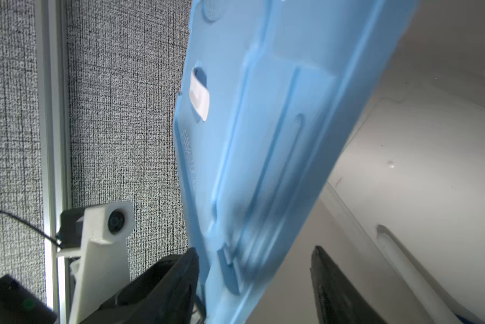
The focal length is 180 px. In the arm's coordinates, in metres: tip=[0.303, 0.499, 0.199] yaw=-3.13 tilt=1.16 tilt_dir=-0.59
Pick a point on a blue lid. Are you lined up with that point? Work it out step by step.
Blue lid: at (284, 63)
Going straight down, the gripper lands at: (408, 217)
Error right in the image ≈ 0.041 m, ignoring height (the point only appears left of the landing spot because of the viewpoint)
Error up in the image ≈ 0.077 m
Image right, in the arm's axes = (cos(yaw), sin(yaw)) = (cos(-3.13), sin(-3.13)) = (-1.000, -0.012)
Image up, in the arm's axes = (-sin(yaw), cos(yaw)) = (0.012, -1.000)
Move = error right × image right + error up × image up = 0.041 × (-1.000, -0.012) + 0.077 × (0.012, -1.000) = (-0.040, -0.077) m
Goal = tip + move = (0.303, 0.499) + (-0.040, -0.077) = (0.263, 0.422) m
Distance to move = √((-0.040)² + (-0.077)²) = 0.087 m
Lined up (within 0.02 m)? 0.087 ≥ 0.02, so no
